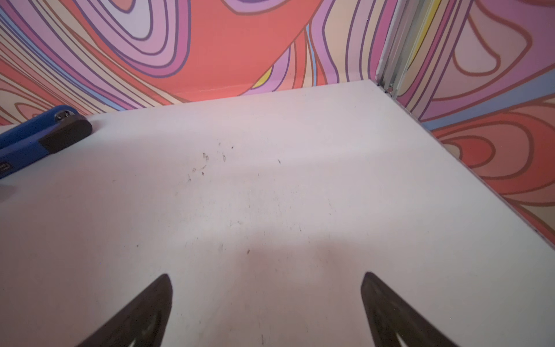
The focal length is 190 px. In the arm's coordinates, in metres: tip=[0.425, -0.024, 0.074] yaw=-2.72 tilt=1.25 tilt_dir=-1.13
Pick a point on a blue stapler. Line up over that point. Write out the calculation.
Blue stapler: pixel (51, 132)
Spot straight below the gripper: (273, 316)
Gap right in the image ≈ -0.332 m
Gap up in the image ≈ 0.213 m
Image right, in the arm's axes = (cos(yaw), sin(yaw)) = (cos(-2.72), sin(-2.72)) = (-0.912, -0.409)
Image up, in the arm's axes = (-sin(yaw), cos(yaw)) = (0.409, -0.912)
Move = gap right * image right + gap up * image up = -0.332 * (-0.912, -0.409) + 0.213 * (0.409, -0.912) = (0.390, -0.058) m
Goal = tip + move = (0.425, -0.024) + (0.390, -0.058) = (0.815, -0.082) m
Distance to move = sqrt(0.390^2 + (-0.058)^2) = 0.394 m
Lined up before the move (within 0.02 m)? 0.394 >= 0.02, so no
